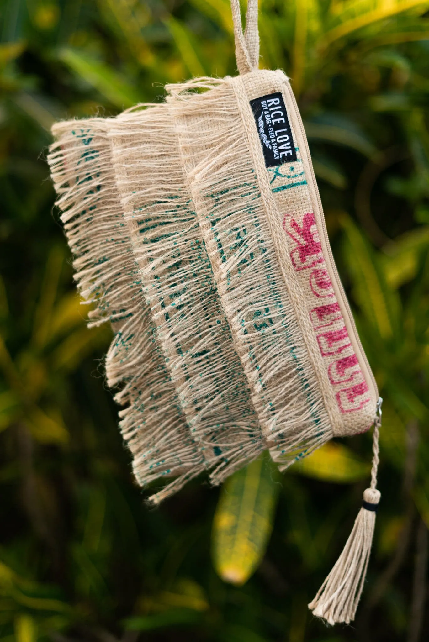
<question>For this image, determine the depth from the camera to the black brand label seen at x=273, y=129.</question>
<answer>Roughly 365 mm.</answer>
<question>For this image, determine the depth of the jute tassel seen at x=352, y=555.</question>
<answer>Roughly 399 mm.</answer>
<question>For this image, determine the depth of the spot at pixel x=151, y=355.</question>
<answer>Roughly 411 mm.</answer>
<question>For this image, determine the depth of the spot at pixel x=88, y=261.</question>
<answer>Roughly 417 mm.</answer>
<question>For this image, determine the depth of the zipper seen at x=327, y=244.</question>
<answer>Roughly 372 mm.</answer>
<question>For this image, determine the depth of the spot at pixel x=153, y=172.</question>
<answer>Roughly 386 mm.</answer>
